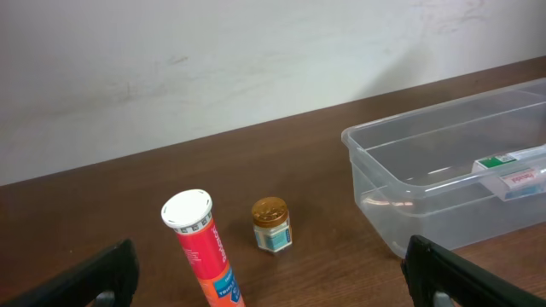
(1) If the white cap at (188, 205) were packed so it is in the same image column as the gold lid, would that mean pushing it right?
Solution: yes
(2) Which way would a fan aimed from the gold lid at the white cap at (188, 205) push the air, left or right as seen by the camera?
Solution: left
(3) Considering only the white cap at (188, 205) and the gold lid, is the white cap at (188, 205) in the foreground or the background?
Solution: the foreground
